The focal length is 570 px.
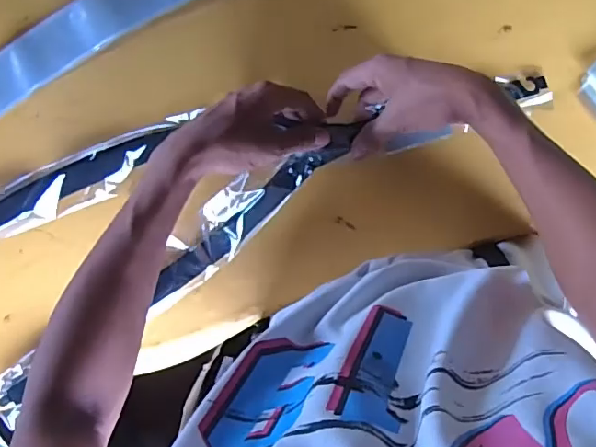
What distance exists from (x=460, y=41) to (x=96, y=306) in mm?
427

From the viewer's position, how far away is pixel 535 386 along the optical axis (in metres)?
0.276

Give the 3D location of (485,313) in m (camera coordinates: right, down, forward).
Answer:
(0.131, 0.062, 0.376)

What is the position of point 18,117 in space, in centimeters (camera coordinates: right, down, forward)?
(-31.4, -12.8, 57.5)

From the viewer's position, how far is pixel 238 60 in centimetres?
56.4

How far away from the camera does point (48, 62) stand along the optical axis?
21.97 inches

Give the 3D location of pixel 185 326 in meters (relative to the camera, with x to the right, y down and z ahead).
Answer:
(-0.121, 0.106, 0.587)

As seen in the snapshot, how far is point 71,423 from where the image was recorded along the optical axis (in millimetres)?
340

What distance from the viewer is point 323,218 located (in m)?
0.574

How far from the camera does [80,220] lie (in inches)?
22.53

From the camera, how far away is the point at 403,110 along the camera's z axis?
0.460 m

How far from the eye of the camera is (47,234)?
0.572 meters

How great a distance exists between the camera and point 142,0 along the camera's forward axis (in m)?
0.554
